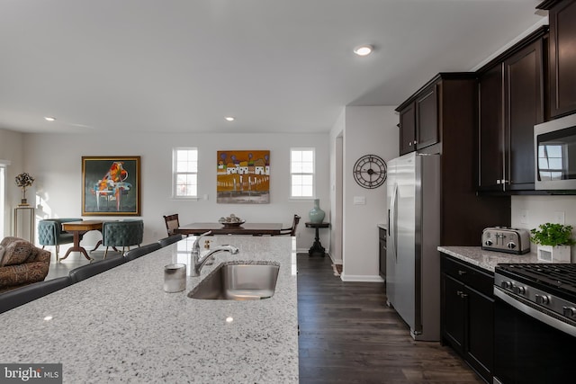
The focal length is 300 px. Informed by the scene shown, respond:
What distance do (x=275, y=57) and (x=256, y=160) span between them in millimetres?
3648

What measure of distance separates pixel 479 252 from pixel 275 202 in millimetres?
4472

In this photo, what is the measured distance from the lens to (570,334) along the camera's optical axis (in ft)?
4.27

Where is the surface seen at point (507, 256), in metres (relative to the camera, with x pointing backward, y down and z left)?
(-2.13, 0.46, -1.57)

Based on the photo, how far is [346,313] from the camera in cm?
312

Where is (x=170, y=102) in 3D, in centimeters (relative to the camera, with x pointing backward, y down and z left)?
(-429, -130, 170)

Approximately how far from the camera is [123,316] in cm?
100

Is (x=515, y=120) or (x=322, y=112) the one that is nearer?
(x=515, y=120)

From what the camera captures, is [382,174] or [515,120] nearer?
[515,120]

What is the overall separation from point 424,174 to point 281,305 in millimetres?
1971

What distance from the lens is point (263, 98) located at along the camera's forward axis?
4078 millimetres

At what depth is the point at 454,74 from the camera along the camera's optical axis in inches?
102

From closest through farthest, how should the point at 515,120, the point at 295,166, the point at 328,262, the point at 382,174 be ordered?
the point at 515,120, the point at 382,174, the point at 328,262, the point at 295,166

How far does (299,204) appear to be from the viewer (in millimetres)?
6398

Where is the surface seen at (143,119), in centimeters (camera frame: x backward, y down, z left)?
(-527, -129, 256)

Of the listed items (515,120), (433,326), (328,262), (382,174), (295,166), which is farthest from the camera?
(295,166)

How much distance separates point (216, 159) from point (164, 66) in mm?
3461

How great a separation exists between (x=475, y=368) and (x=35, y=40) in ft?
14.0

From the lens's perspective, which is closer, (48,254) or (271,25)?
(271,25)

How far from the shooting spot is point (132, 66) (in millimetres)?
3043

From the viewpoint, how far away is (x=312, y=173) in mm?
6449

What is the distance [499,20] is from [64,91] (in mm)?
4740

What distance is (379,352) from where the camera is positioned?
2.38 metres
